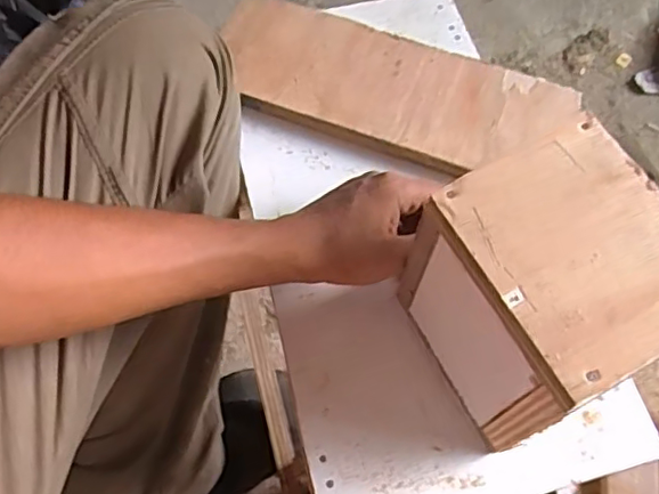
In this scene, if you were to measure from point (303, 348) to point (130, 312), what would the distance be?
0.465 ft

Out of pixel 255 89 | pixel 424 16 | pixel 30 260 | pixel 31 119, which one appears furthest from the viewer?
pixel 424 16

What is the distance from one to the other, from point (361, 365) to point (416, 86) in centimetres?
22.6

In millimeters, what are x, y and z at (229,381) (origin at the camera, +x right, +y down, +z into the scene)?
(-104, 140, 704)

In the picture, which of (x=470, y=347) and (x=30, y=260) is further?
(x=470, y=347)

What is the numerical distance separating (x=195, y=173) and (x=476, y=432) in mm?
244

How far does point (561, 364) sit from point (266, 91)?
0.332m

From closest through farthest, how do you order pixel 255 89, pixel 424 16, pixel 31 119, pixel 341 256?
pixel 31 119 < pixel 341 256 < pixel 255 89 < pixel 424 16

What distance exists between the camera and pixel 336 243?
1.378ft

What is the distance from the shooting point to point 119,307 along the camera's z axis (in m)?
0.346

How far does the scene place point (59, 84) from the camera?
0.369 metres

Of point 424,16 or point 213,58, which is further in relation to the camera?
point 424,16

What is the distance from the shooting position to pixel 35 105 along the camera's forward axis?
36.9 centimetres

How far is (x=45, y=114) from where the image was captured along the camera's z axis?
14.54 inches

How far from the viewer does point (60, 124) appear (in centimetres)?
37.1

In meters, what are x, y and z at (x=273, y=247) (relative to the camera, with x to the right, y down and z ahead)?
(-0.034, 0.000, 0.403)

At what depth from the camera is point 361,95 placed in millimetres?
524

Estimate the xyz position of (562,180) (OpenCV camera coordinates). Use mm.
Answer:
(118, -34, 338)

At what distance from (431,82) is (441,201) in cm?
23.2

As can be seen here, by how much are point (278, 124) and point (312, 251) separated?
0.509 feet

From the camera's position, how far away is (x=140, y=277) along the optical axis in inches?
13.66

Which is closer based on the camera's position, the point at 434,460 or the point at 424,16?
the point at 434,460

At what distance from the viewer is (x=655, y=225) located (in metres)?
0.328
